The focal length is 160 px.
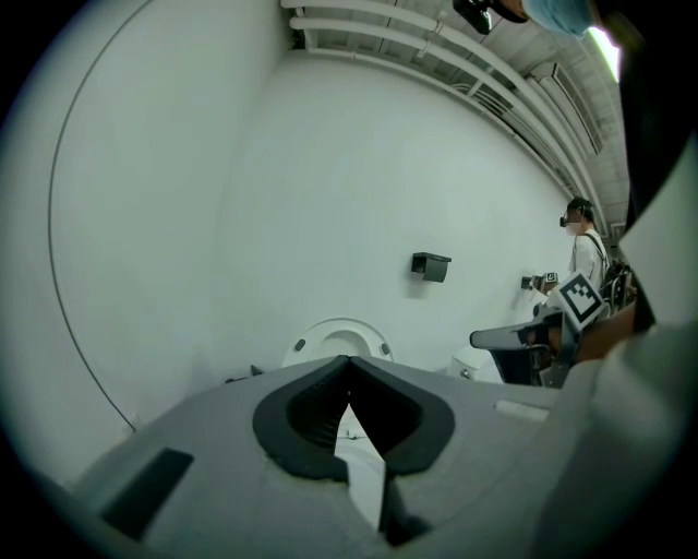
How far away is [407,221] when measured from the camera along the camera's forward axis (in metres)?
0.83

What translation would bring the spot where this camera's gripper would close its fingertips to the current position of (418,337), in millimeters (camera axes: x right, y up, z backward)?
(392, -308, -776)

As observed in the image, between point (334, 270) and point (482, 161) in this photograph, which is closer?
point (334, 270)

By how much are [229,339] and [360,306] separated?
718mm

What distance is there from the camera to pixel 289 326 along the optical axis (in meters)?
0.77

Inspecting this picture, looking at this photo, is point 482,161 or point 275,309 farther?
point 482,161

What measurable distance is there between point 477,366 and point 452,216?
0.83 metres

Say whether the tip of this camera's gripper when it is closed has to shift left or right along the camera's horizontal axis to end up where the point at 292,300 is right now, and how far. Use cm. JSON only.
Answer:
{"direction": "left", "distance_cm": 28.3}

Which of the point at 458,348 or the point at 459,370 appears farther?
the point at 458,348

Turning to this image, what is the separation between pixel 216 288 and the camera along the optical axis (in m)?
0.70

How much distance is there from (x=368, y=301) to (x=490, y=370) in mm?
731

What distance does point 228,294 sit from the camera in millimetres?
717

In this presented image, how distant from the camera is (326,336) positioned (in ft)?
1.59

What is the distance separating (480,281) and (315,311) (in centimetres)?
106.6

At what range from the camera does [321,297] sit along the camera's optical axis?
0.79 meters

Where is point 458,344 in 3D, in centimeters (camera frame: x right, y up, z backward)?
(73.2, -46.1, -94.2)

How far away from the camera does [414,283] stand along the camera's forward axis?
2.828 ft

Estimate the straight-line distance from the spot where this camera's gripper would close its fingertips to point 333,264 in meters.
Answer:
0.69

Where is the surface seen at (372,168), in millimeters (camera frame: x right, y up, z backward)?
(122, 574, -787)

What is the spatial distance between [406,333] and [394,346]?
10.0 centimetres

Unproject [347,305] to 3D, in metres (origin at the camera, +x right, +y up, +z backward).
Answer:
(-0.011, -0.146, -0.811)

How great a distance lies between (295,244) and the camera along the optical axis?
29.77 inches

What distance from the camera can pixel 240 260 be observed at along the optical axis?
0.72m

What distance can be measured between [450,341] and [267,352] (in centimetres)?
109.5

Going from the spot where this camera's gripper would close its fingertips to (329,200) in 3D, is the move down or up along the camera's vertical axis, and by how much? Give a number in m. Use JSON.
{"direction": "up", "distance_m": 0.427}
